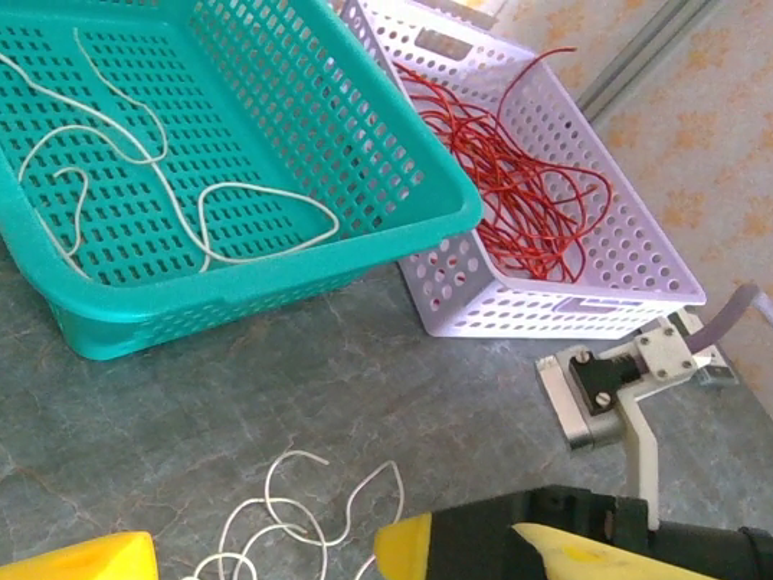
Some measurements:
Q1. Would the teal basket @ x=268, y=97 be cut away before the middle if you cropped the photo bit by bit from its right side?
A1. No.

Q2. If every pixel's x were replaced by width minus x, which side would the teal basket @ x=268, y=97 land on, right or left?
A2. Right.

